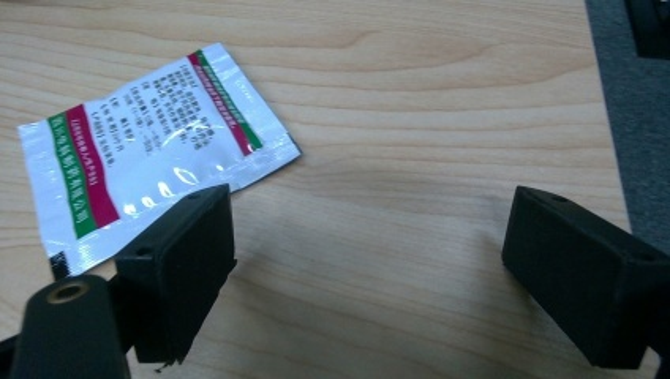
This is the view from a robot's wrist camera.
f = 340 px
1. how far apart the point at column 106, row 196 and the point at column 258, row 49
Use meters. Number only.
0.087
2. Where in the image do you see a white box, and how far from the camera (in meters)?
not visible
